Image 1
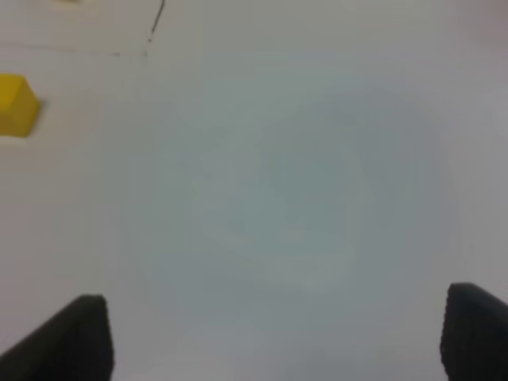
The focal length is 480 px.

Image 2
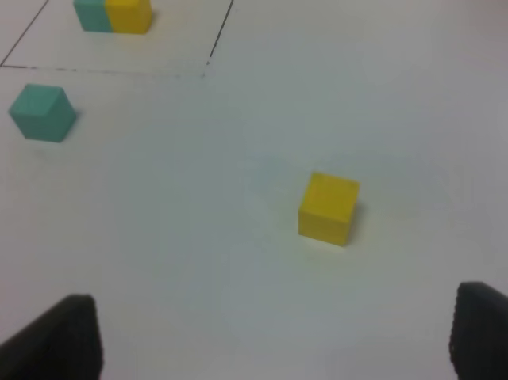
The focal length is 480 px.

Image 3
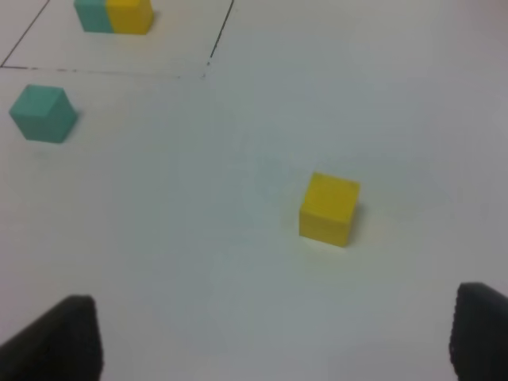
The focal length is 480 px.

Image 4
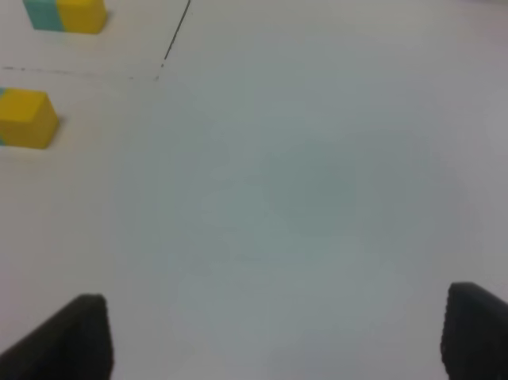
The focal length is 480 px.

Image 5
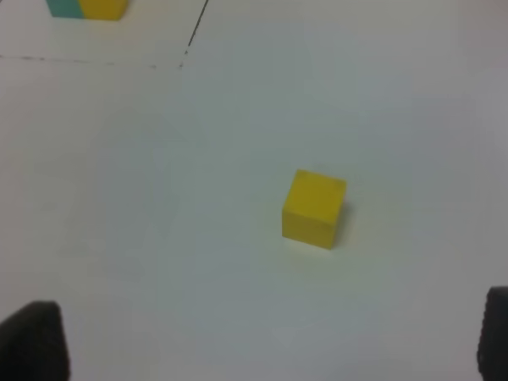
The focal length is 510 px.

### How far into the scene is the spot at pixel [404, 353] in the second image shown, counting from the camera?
Approx. 0.334 m

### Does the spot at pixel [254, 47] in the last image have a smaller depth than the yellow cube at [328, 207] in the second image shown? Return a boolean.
False

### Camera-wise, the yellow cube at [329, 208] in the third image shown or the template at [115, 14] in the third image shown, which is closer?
The yellow cube

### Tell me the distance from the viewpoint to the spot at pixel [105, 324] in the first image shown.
Approx. 0.118 m

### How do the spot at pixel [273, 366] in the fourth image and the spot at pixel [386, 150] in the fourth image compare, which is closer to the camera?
The spot at pixel [273, 366] in the fourth image

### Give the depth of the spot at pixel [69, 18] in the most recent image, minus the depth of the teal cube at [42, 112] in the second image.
0.126 m

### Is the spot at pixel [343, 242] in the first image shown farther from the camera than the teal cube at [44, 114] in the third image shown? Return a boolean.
False

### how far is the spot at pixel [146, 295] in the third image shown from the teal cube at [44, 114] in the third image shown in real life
Approx. 0.207 m

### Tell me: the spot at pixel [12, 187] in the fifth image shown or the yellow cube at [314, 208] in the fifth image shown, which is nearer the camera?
The yellow cube at [314, 208] in the fifth image shown

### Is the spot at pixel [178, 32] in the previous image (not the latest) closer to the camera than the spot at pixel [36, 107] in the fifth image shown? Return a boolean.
False

